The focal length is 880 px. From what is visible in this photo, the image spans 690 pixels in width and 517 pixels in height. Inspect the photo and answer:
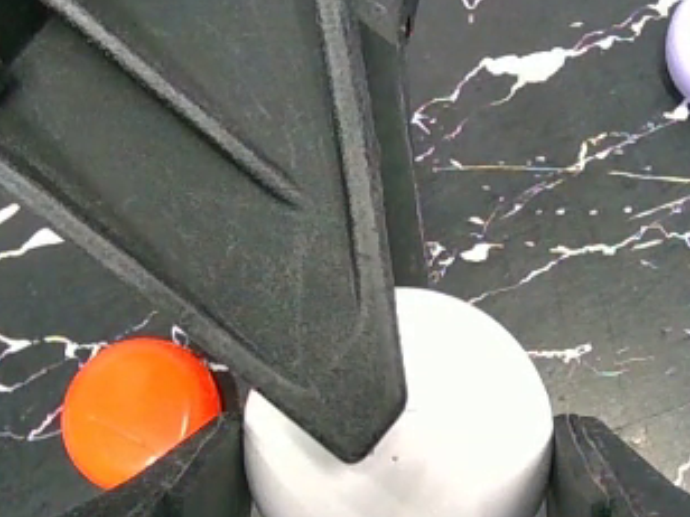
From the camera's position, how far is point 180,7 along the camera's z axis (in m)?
0.128

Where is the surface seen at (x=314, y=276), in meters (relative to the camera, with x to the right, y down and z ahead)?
(-0.004, 0.003, 0.126)

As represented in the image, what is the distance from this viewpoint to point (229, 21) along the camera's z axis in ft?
0.421

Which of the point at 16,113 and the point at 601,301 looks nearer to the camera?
the point at 16,113

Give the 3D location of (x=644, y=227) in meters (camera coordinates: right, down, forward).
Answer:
(0.097, -0.010, 0.279)

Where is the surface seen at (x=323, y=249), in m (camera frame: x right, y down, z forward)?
(-0.003, -0.001, 0.126)

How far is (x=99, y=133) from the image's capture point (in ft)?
0.423

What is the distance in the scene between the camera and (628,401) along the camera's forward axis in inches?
10.43

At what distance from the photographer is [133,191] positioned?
5.06 inches

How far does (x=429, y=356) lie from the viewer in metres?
0.131

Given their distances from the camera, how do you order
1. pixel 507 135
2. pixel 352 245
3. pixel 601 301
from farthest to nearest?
pixel 507 135 > pixel 601 301 > pixel 352 245

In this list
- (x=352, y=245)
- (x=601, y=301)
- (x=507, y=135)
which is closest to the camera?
(x=352, y=245)

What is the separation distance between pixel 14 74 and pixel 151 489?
0.200ft

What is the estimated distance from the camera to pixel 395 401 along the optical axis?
123 millimetres

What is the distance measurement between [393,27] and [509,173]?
0.475ft

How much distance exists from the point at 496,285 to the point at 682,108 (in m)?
0.086

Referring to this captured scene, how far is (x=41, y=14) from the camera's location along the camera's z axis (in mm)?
127

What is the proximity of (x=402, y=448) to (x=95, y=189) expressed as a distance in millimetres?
57

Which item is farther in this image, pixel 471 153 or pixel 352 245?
pixel 471 153

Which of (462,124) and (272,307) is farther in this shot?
(462,124)

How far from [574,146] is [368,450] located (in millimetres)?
194

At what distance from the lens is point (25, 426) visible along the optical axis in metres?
0.305

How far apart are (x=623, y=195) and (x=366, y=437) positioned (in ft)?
0.619
